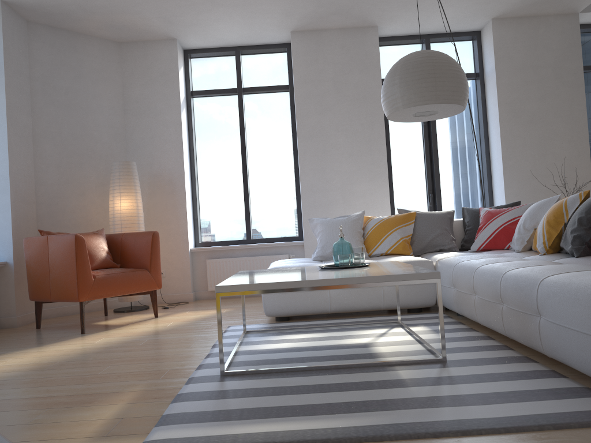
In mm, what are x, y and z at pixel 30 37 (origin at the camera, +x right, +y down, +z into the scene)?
(-2674, -1859, 5160)

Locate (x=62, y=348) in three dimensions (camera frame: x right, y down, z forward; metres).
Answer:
(-1.58, 0.86, 3.47)

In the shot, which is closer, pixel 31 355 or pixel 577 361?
pixel 577 361

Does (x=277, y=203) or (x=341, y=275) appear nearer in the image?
(x=341, y=275)

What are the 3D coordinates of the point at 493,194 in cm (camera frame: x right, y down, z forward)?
(237, -32, 611)

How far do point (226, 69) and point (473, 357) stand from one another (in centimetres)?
488

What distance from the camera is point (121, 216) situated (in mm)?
5207

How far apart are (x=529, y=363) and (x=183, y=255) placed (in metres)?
4.16

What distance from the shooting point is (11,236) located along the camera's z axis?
4.63m

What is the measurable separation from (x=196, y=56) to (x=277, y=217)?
2215 millimetres

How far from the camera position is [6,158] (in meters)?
4.66

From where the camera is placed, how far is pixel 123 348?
3.36 metres

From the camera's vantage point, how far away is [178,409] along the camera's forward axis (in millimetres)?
2002

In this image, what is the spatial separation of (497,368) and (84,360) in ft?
7.54

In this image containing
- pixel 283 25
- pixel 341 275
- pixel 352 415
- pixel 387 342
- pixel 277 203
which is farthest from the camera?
pixel 277 203

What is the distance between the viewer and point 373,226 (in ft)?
15.3

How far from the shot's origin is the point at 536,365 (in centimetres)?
229

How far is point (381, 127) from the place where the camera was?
19.1ft

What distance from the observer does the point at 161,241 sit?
5.78 metres

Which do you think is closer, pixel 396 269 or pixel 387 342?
pixel 396 269

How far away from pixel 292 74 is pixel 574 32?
3.26 meters

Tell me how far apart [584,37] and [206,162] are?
4909 mm

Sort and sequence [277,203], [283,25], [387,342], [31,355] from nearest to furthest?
[387,342], [31,355], [283,25], [277,203]
